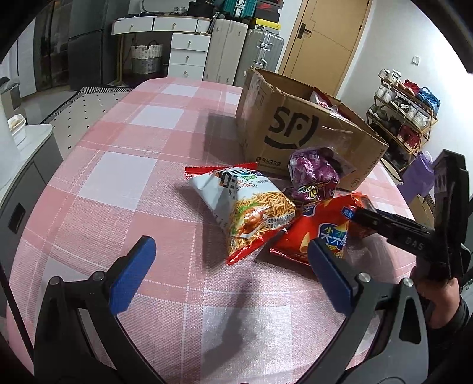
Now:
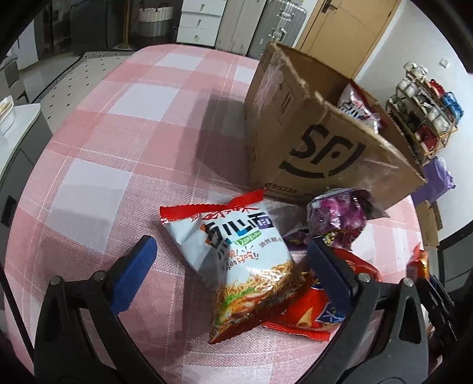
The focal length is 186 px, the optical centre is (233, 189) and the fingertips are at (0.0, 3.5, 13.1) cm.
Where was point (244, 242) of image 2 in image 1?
[246, 178]
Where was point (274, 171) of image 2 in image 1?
[260, 148]
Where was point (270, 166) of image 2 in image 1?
[258, 145]
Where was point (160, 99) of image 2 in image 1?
[170, 115]
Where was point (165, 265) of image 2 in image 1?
[186, 216]
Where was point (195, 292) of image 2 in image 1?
[212, 237]
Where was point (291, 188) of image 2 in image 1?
[276, 160]
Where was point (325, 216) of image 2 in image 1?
[303, 171]
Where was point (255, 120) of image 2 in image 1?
[244, 122]
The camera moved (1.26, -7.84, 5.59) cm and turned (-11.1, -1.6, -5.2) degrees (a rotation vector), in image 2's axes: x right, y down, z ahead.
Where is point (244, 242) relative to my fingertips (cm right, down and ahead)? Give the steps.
Same point in image 1: (246, 178)
Lens distortion: small
Without the rotation = (246, 178) rotated by (11.1, 1.6, 5.2) degrees = (254, 142)
Shift in y = 142 − 242 = -100 px
Pixels from centre = 142 − 189 = -47 px
Depth = (focal length × move down − pixels from centre × move ahead) / shift = (186 × (-7.84) − (-47) × 5.59) / (-100) = (-1458.24 − (-262.73)) / (-100) = -1195.51 / (-100) = 12.0 cm
Right of the camera = (x − centre x) × depth / focal length = (244 − 233) × 12.0 / 186 = 0.7 cm
Down from the camera = (y − centre y) × depth / focal length = (242 − 189) × 12.0 / 186 = 3.4 cm
Offset = (right, down, depth) − fingertips = (0.7, 3.4, 12.0) − (0.0, 3.5, 13.1) = (0.7, -0.1, -1.1) cm
Is that point where the fingertips would close? yes
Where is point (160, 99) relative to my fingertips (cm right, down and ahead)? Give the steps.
Same point in image 1: (170, 115)
Lens distortion: too large to triangulate
Estimated depth ≈ 24.1 cm
Right of the camera ≈ -11.1 cm
Down from the camera ≈ -13.7 cm
Offset = (right, down, depth) − fingertips = (-11.1, -13.7, 24.1) − (0.0, 3.5, 13.1) = (-11.1, -17.2, 11.0) cm
Is that point where the fingertips would close? no
